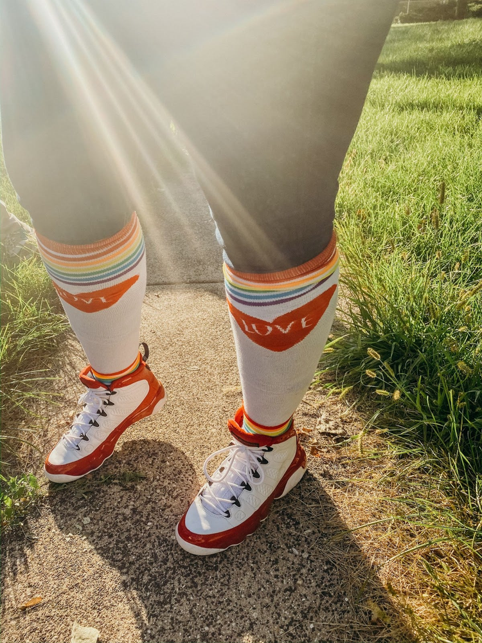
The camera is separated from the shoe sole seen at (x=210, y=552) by 82.7cm.
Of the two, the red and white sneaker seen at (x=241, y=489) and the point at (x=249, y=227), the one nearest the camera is the point at (x=249, y=227).
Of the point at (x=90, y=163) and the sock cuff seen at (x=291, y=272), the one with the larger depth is the point at (x=90, y=163).
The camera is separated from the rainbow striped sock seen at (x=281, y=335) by 68.8cm.
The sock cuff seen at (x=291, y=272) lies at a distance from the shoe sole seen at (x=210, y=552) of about 43.6cm.
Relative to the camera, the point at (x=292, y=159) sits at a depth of 58.3cm.
